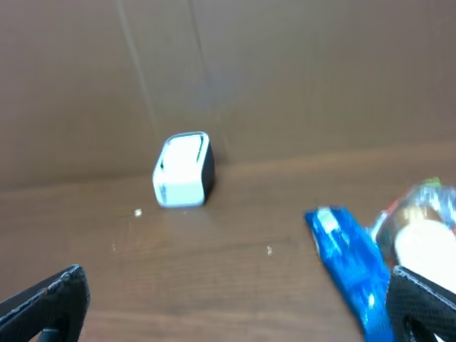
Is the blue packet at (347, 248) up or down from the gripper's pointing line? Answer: down
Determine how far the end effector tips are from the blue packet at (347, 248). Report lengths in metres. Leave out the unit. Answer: 0.261
